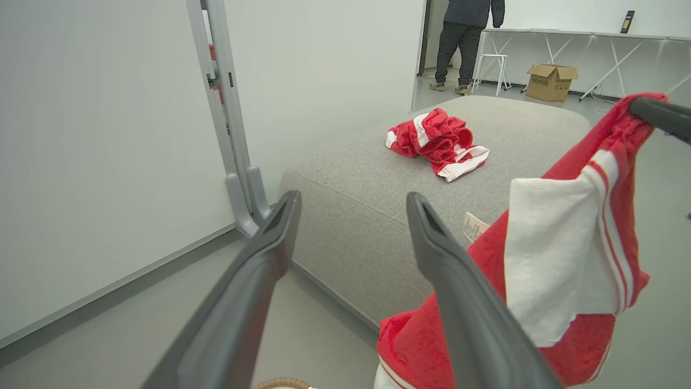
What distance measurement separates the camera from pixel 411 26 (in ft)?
3.815

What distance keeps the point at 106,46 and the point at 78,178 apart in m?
0.258

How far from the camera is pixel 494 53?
3084mm

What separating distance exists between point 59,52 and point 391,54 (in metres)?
1.039

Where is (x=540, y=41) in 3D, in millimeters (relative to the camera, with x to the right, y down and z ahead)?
(2077, -1538, 2731)

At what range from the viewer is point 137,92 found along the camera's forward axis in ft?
1.728

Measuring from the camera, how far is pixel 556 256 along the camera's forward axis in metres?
0.159

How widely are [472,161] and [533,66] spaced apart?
2930 millimetres

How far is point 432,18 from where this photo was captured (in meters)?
3.864

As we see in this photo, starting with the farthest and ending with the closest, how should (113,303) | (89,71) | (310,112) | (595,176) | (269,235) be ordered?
(310,112) > (113,303) > (89,71) > (595,176) > (269,235)

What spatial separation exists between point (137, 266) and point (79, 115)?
366 mm

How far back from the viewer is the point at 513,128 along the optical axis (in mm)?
690

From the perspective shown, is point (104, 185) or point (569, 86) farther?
point (569, 86)

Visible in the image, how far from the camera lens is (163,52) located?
0.539 m

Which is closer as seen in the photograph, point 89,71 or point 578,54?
point 89,71

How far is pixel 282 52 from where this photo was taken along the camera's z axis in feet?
2.436

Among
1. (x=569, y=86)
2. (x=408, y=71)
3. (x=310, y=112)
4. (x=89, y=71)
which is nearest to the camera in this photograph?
(x=89, y=71)

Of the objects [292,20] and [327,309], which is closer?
[327,309]

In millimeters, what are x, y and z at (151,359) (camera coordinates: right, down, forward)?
(-400, 358, 522)

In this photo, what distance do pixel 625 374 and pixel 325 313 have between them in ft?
2.104

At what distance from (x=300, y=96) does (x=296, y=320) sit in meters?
0.639

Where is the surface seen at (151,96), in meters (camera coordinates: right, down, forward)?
(-0.411, -0.189, 0.547)

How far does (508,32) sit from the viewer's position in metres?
2.887
